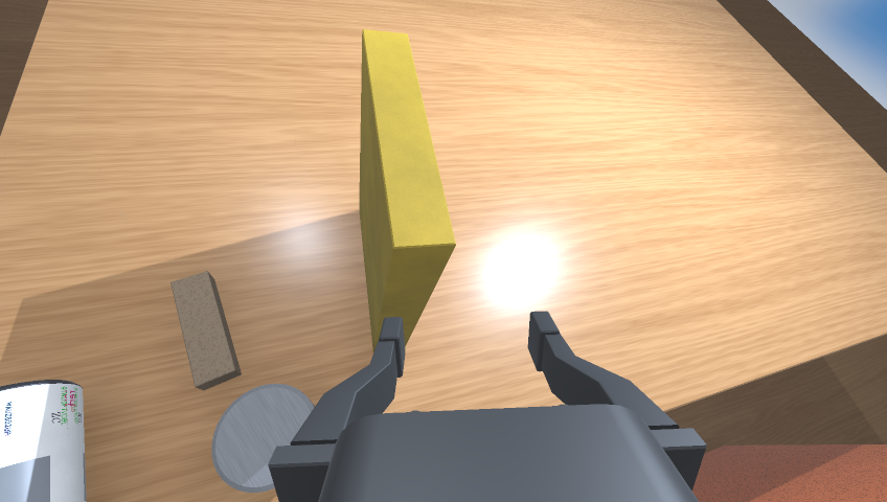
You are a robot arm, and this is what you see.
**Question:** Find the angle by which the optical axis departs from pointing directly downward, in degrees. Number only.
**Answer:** 31

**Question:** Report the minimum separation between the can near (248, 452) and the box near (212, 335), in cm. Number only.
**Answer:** 2.5

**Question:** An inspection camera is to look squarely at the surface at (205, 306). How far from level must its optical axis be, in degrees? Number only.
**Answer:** 90

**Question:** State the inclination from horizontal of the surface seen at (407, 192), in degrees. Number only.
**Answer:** 0

